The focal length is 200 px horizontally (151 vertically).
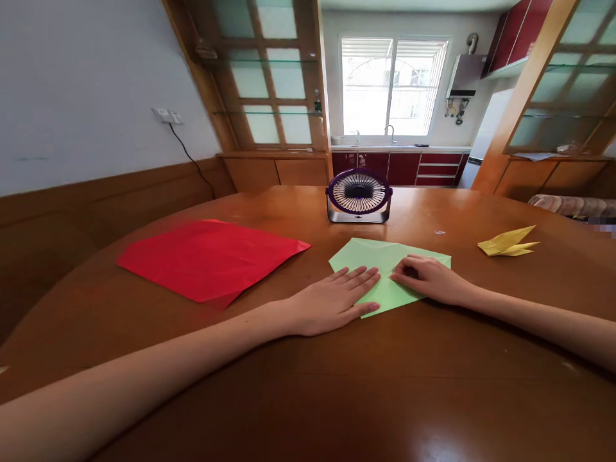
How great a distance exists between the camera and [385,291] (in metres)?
0.287

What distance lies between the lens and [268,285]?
0.344 m

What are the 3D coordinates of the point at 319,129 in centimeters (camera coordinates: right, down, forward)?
(10.9, -105.5, 163.3)

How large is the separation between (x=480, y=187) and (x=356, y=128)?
2.457 metres

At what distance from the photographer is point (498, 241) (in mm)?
325

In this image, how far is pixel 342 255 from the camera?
38.9 cm

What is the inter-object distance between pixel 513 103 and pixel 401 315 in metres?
2.204

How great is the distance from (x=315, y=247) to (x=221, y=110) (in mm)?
1969

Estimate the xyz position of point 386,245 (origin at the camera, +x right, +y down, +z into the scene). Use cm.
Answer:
(16.3, 3.9, 39.7)

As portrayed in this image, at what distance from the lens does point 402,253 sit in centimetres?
36.6

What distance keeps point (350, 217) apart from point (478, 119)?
12.309ft

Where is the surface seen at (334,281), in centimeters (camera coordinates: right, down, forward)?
(4.2, 10.2, 30.6)

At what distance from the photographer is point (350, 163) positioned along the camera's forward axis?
6792 mm

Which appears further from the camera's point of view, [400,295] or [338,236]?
[338,236]

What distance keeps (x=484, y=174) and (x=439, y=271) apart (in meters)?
2.010

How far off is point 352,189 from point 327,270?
0.904ft

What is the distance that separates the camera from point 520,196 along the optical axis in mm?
1380

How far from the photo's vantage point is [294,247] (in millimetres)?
430

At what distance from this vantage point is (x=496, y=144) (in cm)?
140.2
